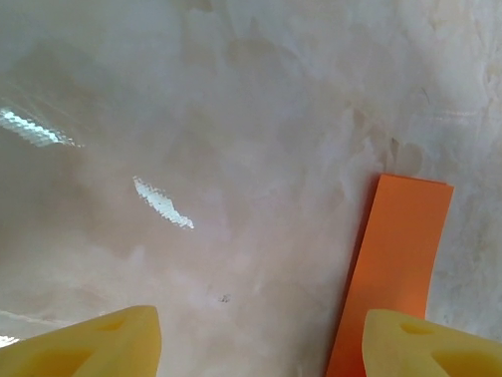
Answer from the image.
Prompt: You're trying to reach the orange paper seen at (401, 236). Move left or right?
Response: Right.

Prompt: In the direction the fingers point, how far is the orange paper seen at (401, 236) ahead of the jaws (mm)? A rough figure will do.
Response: Around 116mm.

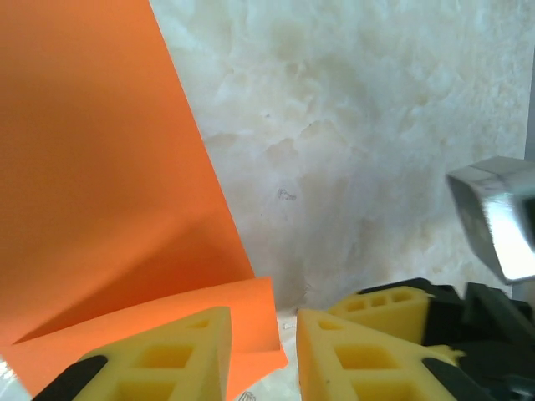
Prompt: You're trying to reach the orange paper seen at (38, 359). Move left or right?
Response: Left.

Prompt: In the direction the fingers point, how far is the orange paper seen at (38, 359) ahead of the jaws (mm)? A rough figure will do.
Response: Around 10mm.

